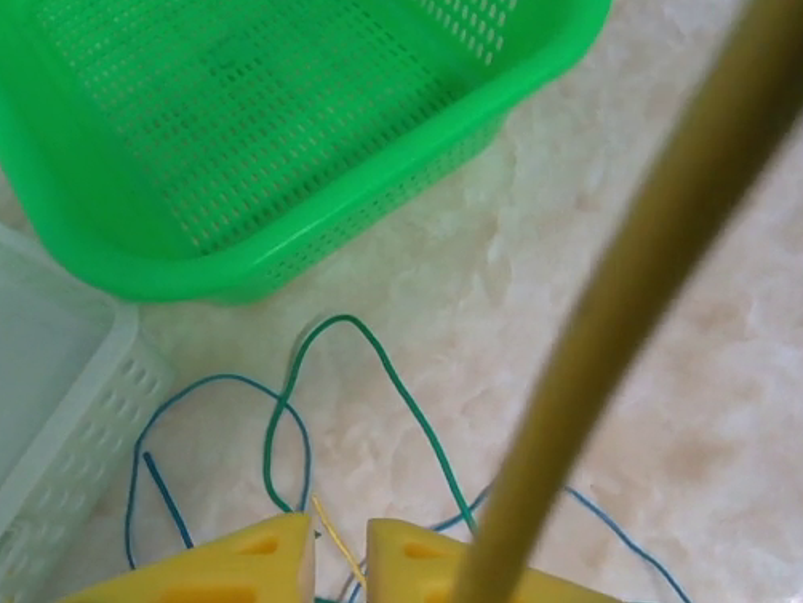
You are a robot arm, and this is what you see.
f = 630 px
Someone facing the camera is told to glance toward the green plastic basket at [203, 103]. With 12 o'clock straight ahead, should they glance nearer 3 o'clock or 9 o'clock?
3 o'clock.
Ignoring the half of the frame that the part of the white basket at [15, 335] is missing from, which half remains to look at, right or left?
Left.
